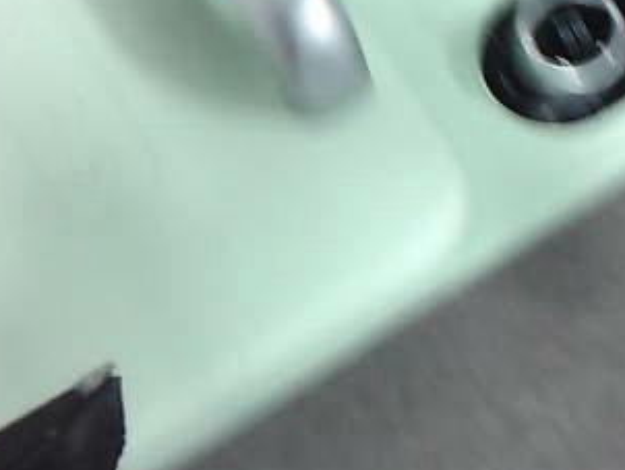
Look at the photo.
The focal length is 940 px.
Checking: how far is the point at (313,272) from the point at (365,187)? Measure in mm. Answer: 27
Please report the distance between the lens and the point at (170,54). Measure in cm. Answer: 26.5
